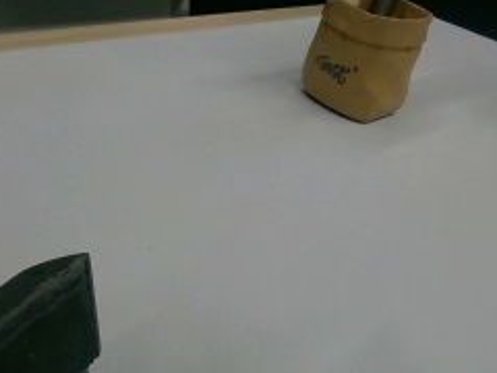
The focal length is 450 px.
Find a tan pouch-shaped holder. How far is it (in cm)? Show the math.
Pixel: (365, 48)
Edge pixels: (316, 38), (410, 70)
Span in pixels = sqrt((410 - 316)**2 + (70 - 38)**2) = 99 px
Real span ~ 7.4 cm
Depth = focal length * real span / span in pixels = 450 * 7.4 / 99 = 33.6 cm
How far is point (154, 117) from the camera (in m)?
0.306
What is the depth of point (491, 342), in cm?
20.4
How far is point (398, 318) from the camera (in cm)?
20.6
